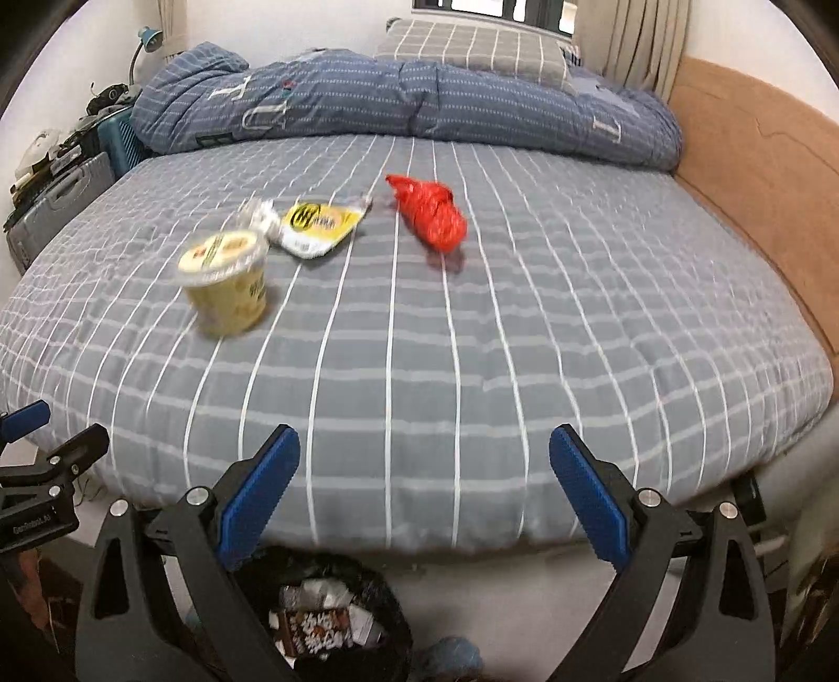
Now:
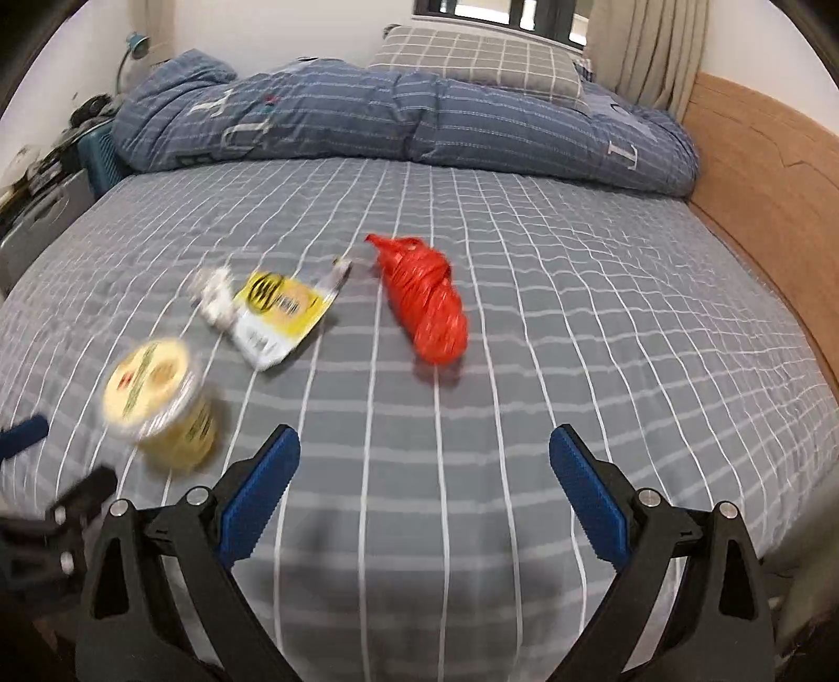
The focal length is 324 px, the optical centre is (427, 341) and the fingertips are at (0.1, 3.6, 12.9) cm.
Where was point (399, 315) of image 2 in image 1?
[413, 227]
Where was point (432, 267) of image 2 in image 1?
[438, 191]
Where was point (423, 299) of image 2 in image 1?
[432, 210]
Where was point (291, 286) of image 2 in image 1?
[327, 210]
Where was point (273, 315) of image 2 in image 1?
[313, 230]
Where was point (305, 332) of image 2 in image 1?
[341, 236]
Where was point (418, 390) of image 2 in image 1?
[430, 273]
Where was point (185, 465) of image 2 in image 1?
[240, 321]
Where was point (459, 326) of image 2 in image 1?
[460, 224]
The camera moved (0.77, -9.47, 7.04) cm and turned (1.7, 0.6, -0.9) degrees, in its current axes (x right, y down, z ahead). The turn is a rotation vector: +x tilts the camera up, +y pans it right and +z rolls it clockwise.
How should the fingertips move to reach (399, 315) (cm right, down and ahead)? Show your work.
Match in image 1: (413, 227)
Lens distortion: too large to triangulate
Depth by eye: about 27.1 cm
Right of the camera = (x - centre x) * depth / focal length = (399 - 427) * 27.1 / 324 = -2.3 cm
Down from the camera = (y - centre y) * depth / focal length = (315 - 341) * 27.1 / 324 = -2.2 cm
From the fingertips = (right, down, depth) - fingertips = (-2.3, -2.2, 27.1) - (0.1, 3.6, 12.9) = (-2.4, -5.8, 14.2) cm
Is that point where the fingertips would close? no
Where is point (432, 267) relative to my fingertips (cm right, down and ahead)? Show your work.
Match in image 1: (438, 191)
Lens distortion: too large to triangulate
Depth by eye: about 26.4 cm
Right of the camera = (x - centre x) * depth / focal length = (432 - 427) * 26.4 / 324 = 0.4 cm
Down from the camera = (y - centre y) * depth / focal length = (267 - 341) * 26.4 / 324 = -6.0 cm
From the fingertips = (right, down, depth) - fingertips = (0.4, -6.0, 26.4) - (0.1, 3.6, 12.9) = (0.3, -9.6, 13.5) cm
Is that point where the fingertips would close? no
